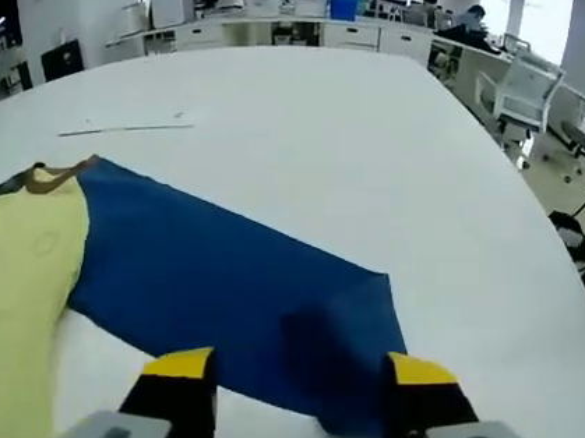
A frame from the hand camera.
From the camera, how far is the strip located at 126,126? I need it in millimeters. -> ~392 mm
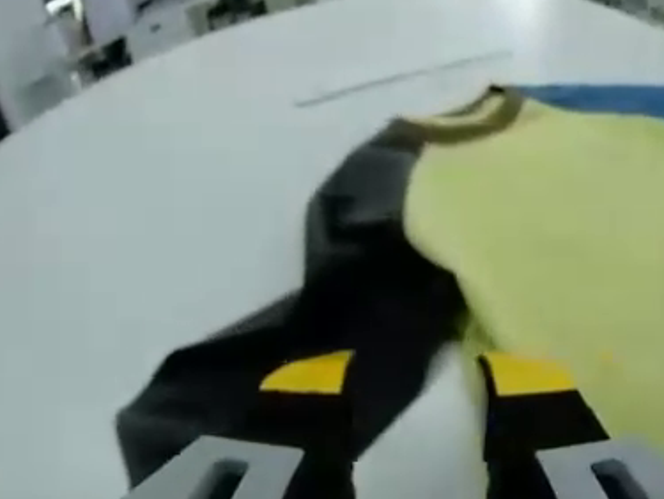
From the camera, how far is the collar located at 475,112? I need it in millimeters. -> ~297 mm
